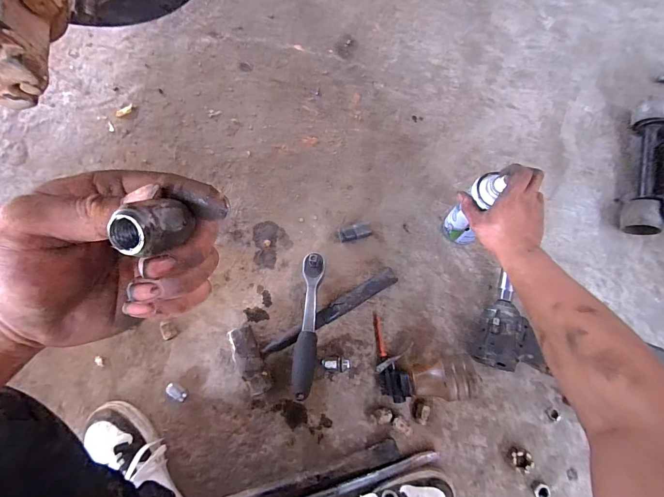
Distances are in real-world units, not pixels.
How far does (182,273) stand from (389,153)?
574 mm

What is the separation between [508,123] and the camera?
0.692 m

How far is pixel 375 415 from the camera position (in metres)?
0.561

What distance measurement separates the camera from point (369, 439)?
1.844ft

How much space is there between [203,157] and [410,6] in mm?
561

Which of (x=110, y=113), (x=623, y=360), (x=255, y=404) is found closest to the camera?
(x=623, y=360)

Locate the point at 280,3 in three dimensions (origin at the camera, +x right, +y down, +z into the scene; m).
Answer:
(-0.110, -0.530, 0.721)

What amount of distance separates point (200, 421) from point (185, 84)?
64.3 cm

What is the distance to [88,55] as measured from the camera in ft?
2.232

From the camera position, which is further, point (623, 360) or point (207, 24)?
point (207, 24)

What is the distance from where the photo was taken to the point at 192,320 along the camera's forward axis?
1.931ft

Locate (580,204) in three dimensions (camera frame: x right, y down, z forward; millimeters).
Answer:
(496, -88, 666)

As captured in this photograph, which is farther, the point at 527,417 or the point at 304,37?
the point at 304,37

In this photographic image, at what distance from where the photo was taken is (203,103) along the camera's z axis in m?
0.674

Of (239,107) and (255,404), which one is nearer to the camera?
(255,404)

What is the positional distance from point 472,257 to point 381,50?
1.566 ft

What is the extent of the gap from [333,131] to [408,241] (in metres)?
0.267

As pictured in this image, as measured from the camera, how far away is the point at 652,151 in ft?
2.167

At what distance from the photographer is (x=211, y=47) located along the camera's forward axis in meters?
0.694

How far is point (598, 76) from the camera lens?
2.384 feet

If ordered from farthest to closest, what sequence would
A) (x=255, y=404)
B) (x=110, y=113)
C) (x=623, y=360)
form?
(x=110, y=113) → (x=255, y=404) → (x=623, y=360)

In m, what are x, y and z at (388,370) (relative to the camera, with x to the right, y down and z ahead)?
(0.097, 0.210, 0.576)

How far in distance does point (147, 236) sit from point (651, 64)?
3.473ft
